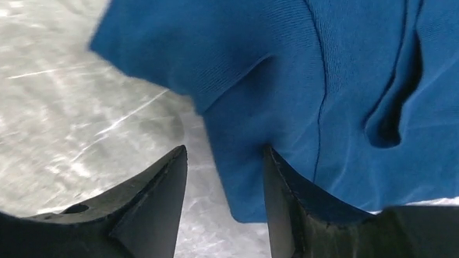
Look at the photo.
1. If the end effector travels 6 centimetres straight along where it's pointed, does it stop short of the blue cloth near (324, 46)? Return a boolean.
False
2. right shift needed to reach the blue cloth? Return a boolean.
True
